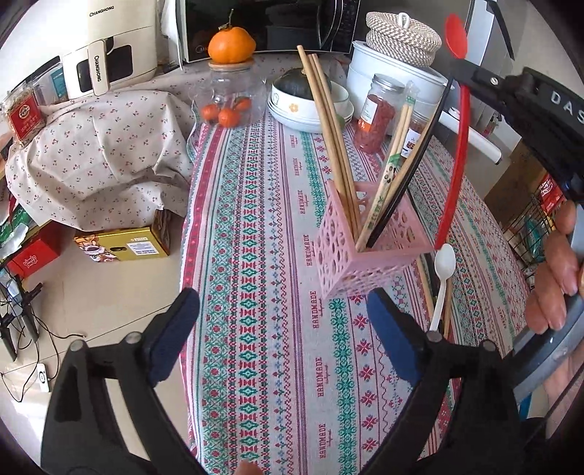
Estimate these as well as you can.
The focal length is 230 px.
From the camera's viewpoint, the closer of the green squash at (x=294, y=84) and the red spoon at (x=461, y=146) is the red spoon.
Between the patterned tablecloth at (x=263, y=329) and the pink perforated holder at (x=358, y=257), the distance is 12.1 cm.
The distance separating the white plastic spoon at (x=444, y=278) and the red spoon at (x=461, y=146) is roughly 20.2 cm.
